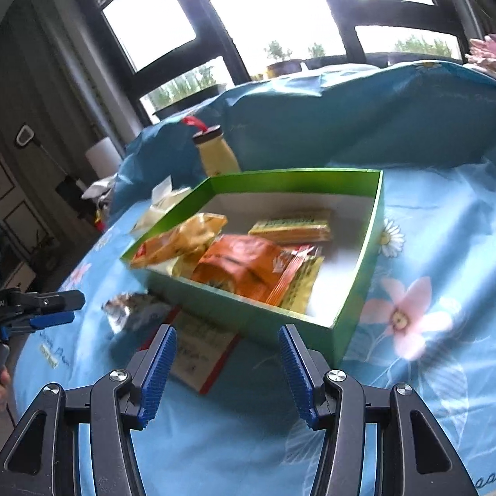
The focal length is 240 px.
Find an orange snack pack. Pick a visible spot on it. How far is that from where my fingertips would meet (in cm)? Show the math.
Where the fingertips would meet: at (230, 333), depth ≈ 12.9 cm
Orange snack pack: at (192, 235), depth ≈ 23.3 cm
Ahead = object depth - fingertip depth = 23.3 - 12.9 = 10.4 cm
Right of the fingertips ≈ -3.6 cm
Down from the fingertips ≈ -6.8 cm
Straight-line distance = √(ahead² + right² + down²) = √(10.4² + (-3.6)² + (-6.8)²) = 12.9 cm
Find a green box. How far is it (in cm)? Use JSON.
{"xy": [352, 193], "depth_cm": 24.7}
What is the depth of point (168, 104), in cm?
114.7
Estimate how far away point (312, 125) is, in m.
0.40
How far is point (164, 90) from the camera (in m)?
1.08
